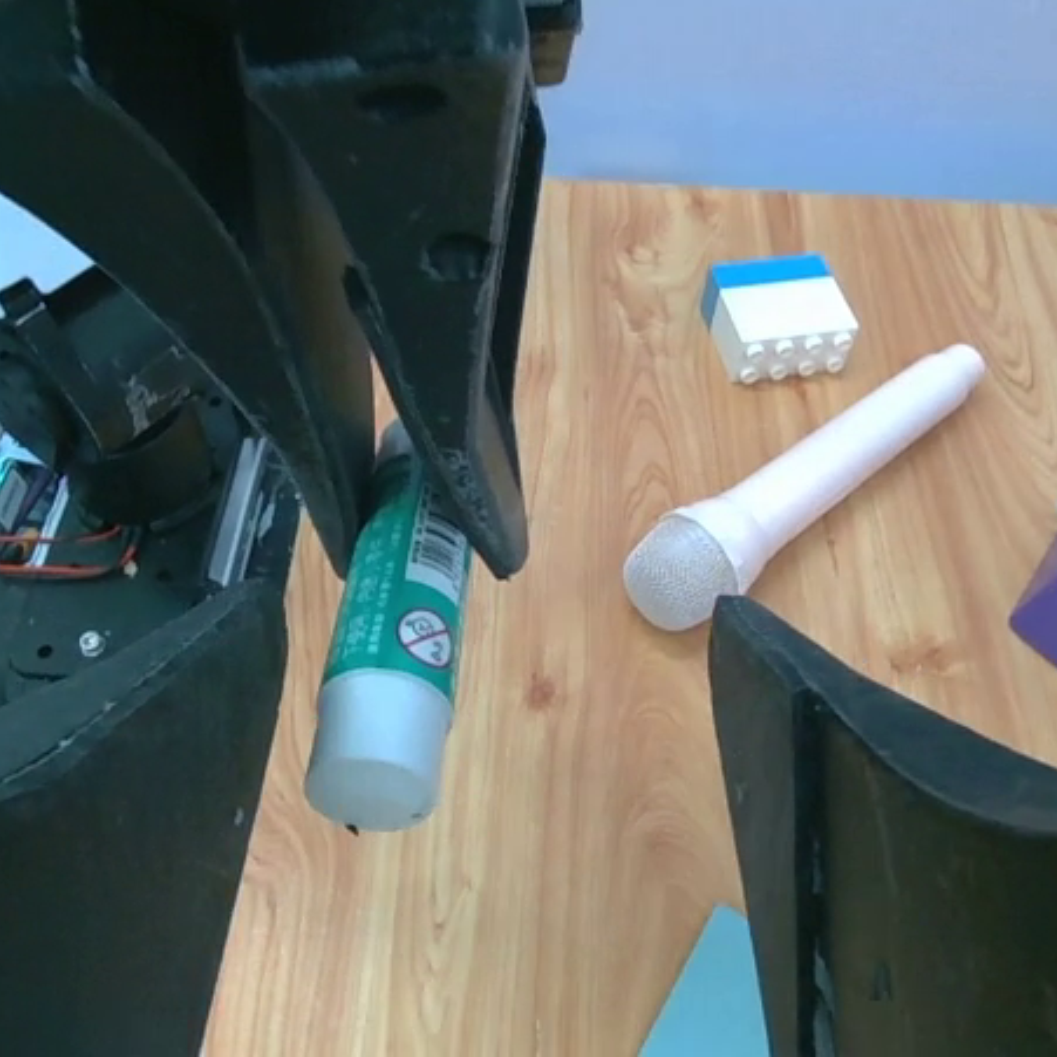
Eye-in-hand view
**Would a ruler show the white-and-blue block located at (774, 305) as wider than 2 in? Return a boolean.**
true

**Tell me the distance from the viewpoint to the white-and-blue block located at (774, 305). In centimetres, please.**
~52.6 cm

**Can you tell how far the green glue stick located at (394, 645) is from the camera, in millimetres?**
~138 mm

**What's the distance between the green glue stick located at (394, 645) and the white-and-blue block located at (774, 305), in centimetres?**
~43.0 cm

